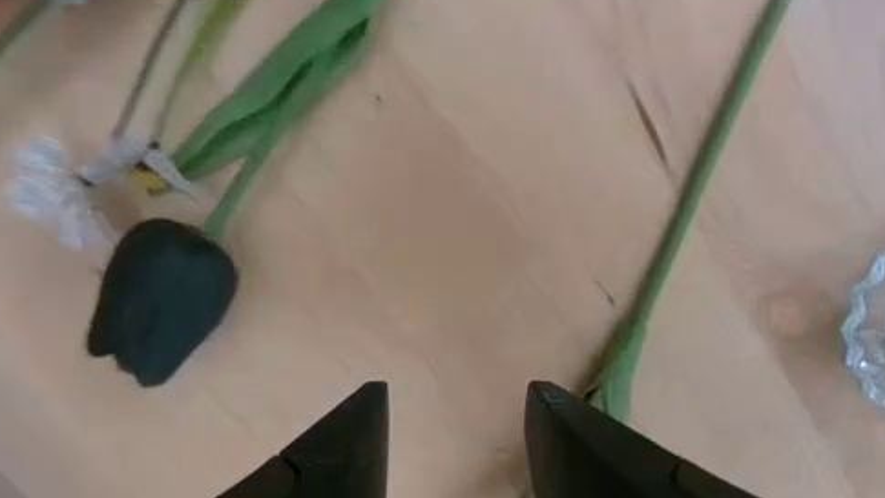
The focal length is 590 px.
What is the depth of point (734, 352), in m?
0.188
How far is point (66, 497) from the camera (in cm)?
19.4
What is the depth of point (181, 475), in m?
0.193
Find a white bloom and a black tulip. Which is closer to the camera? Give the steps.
White bloom: at (668, 247), depth ≈ 18.1 cm
Black tulip: at (161, 309), depth ≈ 15.1 cm
Compare the depths: 15.1 < 18.1
Answer: black tulip
